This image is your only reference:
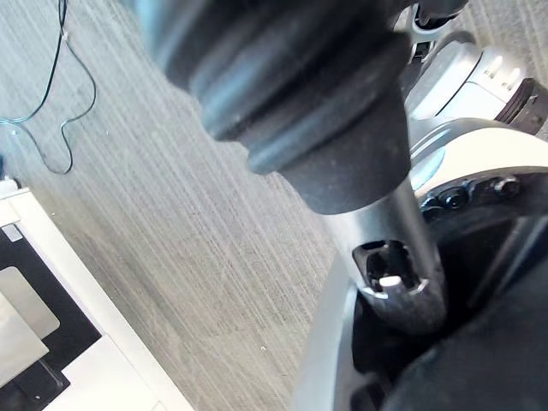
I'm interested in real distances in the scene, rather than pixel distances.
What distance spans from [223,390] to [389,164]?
1.005m

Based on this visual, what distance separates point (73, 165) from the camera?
81.8cm

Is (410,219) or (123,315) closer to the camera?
(410,219)

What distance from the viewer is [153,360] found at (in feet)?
3.112

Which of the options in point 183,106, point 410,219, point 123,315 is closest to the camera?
point 410,219

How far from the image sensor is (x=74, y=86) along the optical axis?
0.727m

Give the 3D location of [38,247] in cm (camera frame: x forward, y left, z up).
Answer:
(100.3, 88.6, -12.0)

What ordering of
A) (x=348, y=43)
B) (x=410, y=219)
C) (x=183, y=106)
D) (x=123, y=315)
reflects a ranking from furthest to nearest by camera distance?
(x=123, y=315) → (x=183, y=106) → (x=410, y=219) → (x=348, y=43)

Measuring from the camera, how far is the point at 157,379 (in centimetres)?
97.2

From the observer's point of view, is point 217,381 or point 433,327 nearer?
point 433,327

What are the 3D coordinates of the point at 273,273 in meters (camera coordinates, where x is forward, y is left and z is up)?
(0.675, -0.017, -0.150)

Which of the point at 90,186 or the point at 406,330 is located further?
the point at 90,186

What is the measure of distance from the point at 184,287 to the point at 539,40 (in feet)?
3.054

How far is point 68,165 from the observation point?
826mm

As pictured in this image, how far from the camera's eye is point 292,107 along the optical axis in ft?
0.185

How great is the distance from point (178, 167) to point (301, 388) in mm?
670

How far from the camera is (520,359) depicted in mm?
60

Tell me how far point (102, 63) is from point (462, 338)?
0.884 metres

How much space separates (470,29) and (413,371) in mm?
554

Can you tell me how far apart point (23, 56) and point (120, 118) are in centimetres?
40.5

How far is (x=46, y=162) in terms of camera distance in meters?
0.856

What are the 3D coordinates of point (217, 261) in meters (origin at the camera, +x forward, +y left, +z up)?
(0.729, 0.140, -0.128)

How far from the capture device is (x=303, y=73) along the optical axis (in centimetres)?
5.3
